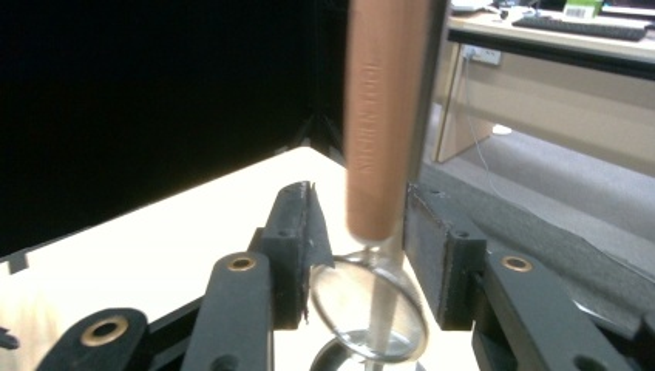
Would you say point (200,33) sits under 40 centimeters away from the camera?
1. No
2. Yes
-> 1
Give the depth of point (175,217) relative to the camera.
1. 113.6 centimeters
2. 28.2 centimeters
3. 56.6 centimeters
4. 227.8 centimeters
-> 3
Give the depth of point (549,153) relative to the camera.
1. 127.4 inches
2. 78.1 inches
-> 2
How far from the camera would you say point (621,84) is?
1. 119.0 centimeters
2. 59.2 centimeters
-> 1
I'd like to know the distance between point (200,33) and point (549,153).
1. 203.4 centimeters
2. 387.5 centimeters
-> 1
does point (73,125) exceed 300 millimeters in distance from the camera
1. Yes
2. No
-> 1
